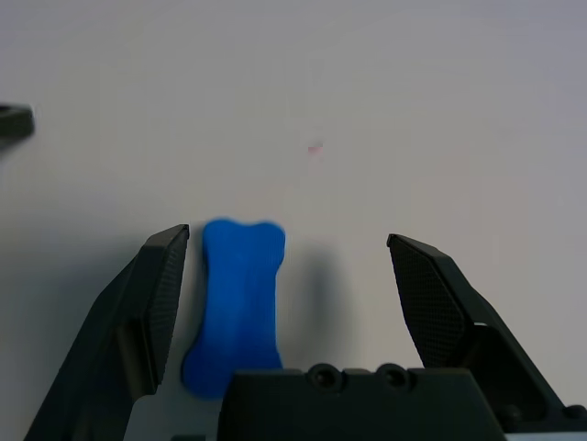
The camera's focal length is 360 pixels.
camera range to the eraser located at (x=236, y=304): 14 centimeters
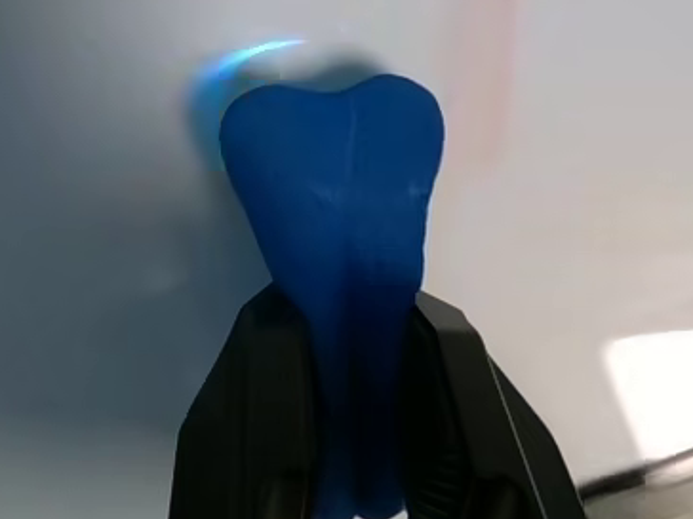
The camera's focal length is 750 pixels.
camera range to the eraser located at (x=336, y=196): 12 centimeters
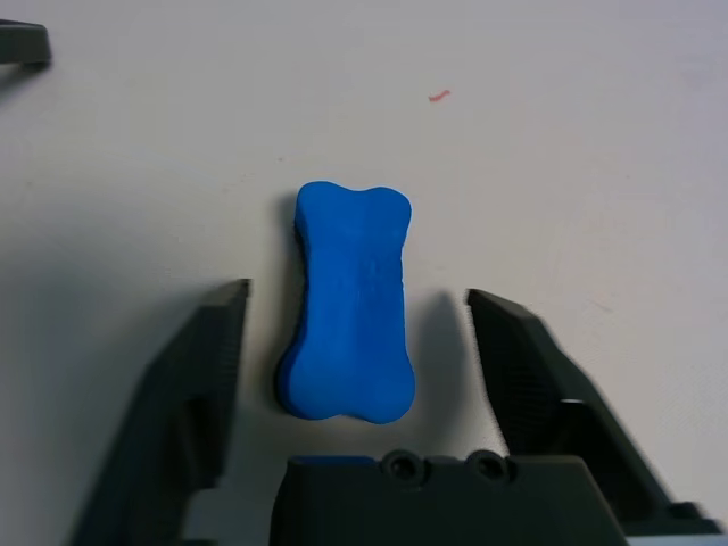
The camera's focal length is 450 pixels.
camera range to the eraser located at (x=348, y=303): 13 centimeters
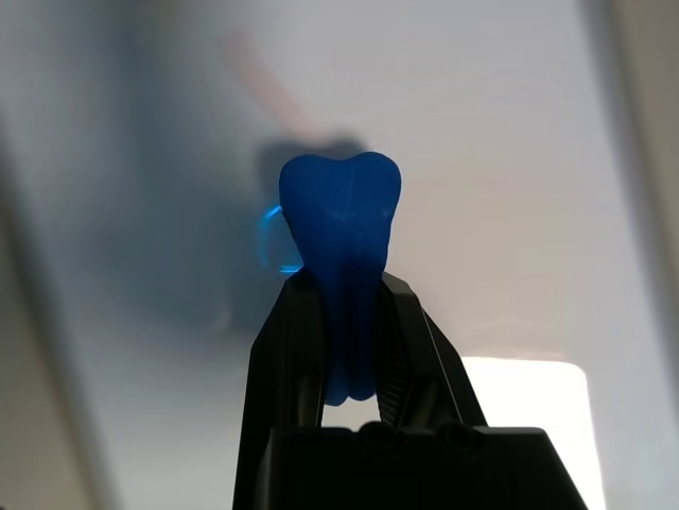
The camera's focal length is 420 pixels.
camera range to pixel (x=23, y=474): 16 centimeters
